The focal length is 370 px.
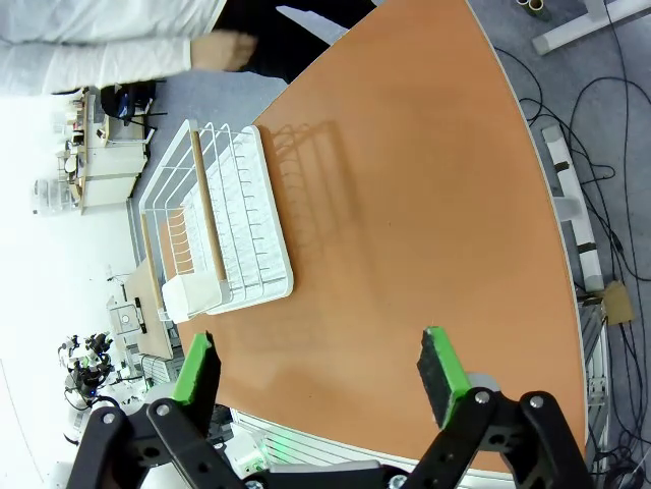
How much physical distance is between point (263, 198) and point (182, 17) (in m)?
0.417

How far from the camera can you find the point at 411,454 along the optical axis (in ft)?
1.516

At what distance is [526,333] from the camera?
13.08 inches

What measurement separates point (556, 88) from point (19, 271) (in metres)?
5.329

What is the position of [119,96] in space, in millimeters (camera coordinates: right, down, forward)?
(-2107, -1592, 3098)

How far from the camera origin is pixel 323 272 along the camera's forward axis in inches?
22.12

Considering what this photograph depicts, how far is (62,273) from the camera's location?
3.912 metres

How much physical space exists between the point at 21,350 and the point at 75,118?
9.887 ft

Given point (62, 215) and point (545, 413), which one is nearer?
point (545, 413)

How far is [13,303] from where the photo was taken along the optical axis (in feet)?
11.018

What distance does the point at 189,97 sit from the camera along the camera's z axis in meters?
3.046

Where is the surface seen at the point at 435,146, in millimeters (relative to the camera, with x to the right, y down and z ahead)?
(124, -119, 389)

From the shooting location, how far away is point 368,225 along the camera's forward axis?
0.481 metres

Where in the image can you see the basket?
(219,228)

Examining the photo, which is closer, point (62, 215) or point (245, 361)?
point (245, 361)

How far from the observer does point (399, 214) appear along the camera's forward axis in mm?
442

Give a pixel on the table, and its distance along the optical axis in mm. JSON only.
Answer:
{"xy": [407, 204], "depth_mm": 430}

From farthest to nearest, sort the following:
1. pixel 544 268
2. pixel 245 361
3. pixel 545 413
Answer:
pixel 245 361
pixel 544 268
pixel 545 413

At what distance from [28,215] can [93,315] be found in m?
1.600
